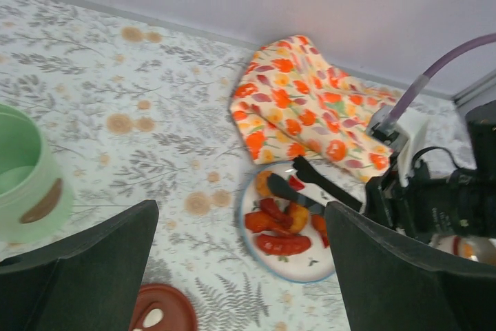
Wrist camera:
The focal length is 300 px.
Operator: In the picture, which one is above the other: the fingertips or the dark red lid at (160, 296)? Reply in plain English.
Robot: The fingertips appear above the dark red lid at (160, 296) in the picture.
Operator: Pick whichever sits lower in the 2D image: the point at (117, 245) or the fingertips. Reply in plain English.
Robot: The point at (117, 245) is lower in the 2D image.
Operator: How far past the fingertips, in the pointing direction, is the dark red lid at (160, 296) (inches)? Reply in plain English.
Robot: The remaining forward travel before the fingers are even with the dark red lid at (160, 296) is 1.4 in.
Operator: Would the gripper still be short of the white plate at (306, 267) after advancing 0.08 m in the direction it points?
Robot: Yes.
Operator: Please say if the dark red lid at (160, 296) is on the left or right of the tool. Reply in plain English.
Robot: For alignment with the dark red lid at (160, 296), the direction of travel is left.
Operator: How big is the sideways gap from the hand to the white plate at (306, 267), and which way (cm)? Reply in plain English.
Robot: The left/right displacement of the white plate at (306, 267) relative to the tool tip is 9.8 cm to the right.
